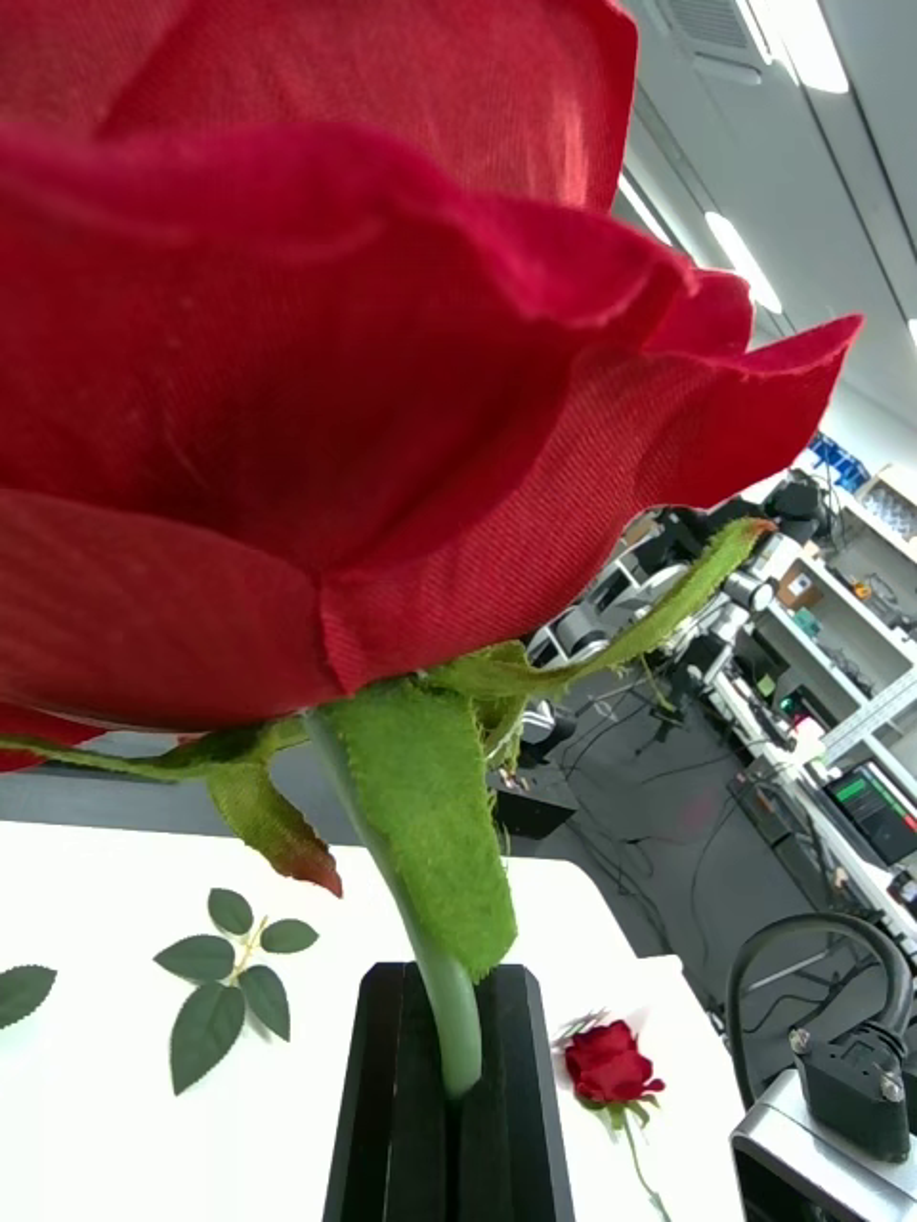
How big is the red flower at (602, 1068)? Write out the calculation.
True span ≈ 6.9 cm
Endpoints: (573, 1080), (639, 1054)
Span in pixels = √((639 - 573)² + (1080 - 1054)²) = 71 px
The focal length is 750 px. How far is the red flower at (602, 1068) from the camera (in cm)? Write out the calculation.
Depth = focal length × true span / span in pixels = 750 × 6.9 / 71 = 72.9 cm
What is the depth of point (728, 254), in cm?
549.9
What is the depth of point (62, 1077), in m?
0.428
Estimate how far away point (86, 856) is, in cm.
54.1
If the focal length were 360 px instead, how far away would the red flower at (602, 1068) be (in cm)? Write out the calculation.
Depth = focal length × true span / span in pixels = 360 × 6.9 / 71 = 35.0 cm
